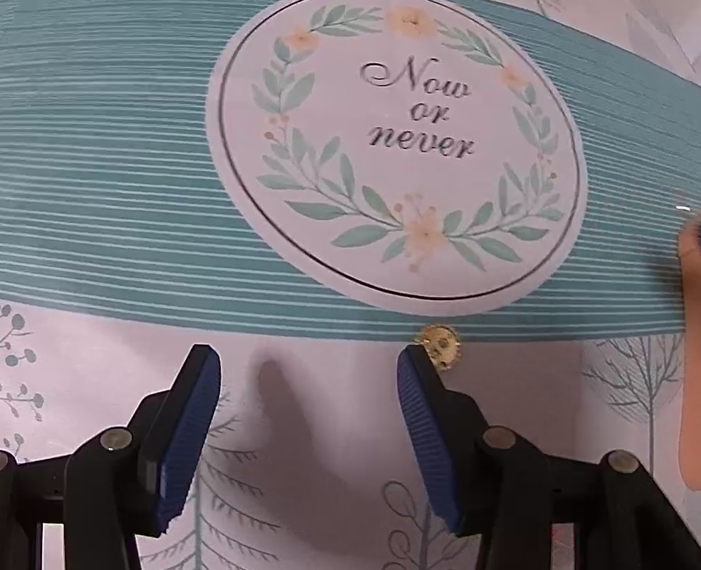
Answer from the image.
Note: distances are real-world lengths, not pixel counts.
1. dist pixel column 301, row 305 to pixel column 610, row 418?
6.1 inches
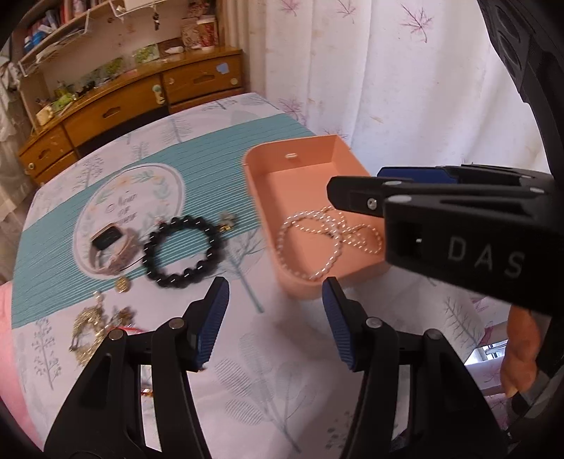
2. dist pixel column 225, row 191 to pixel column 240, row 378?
8.4 inches
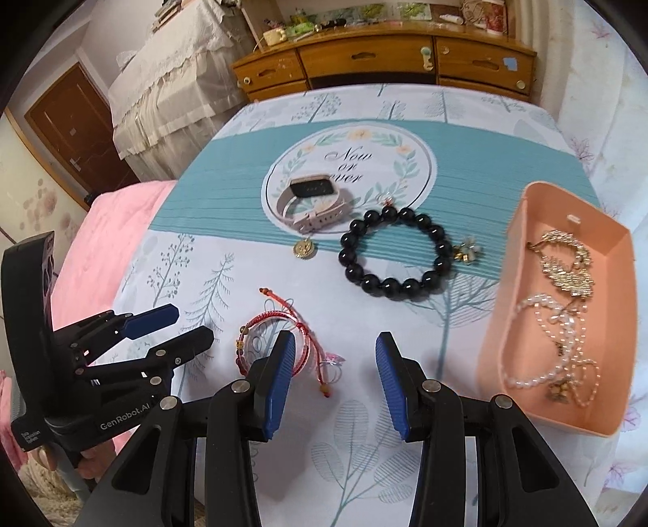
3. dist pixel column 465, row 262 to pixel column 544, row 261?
3.1 inches
